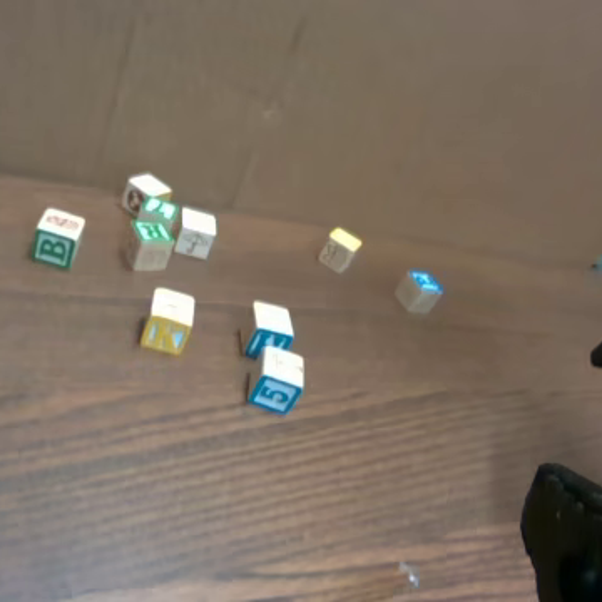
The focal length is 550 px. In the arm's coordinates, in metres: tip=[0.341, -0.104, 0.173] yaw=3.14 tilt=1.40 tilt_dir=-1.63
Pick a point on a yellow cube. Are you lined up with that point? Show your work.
Yellow cube: pixel (168, 328)
Spot straight below the gripper: below the picture
Offset right in the picture: about 0.011 m
Offset up in the picture: about 0.232 m
Picture right, in the arm's axes = (cos(yaw), sin(yaw)) = (cos(3.14), sin(3.14)) = (-1.000, 0.002)
Picture up, in the arm's axes = (-sin(yaw), cos(yaw)) = (-0.002, -1.000)
Move = offset right * picture right + offset up * picture up = 0.011 * (-1.000, 0.002) + 0.232 * (-0.002, -1.000) = (-0.011, -0.232) m
Goal = tip + move = (0.341, -0.104) + (-0.011, -0.232) = (0.330, -0.336) m
Distance to move = sqrt((-0.011)^2 + (-0.232)^2) = 0.232 m
Lined up (within 0.02 m)? 0.232 >= 0.02, so no
